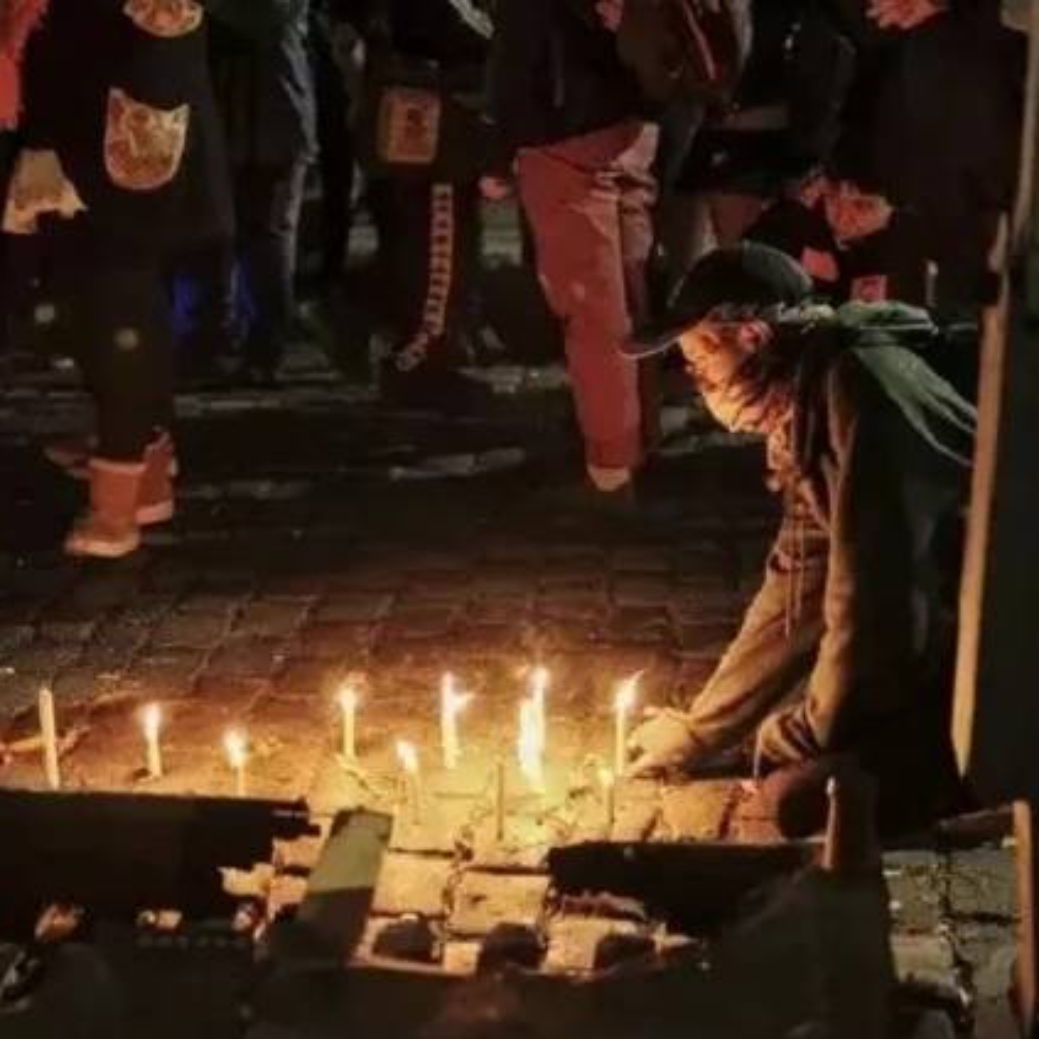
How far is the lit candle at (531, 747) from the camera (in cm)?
661.7
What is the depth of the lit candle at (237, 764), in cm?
654.3
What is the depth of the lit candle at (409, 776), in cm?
656.6
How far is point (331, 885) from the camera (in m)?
4.938
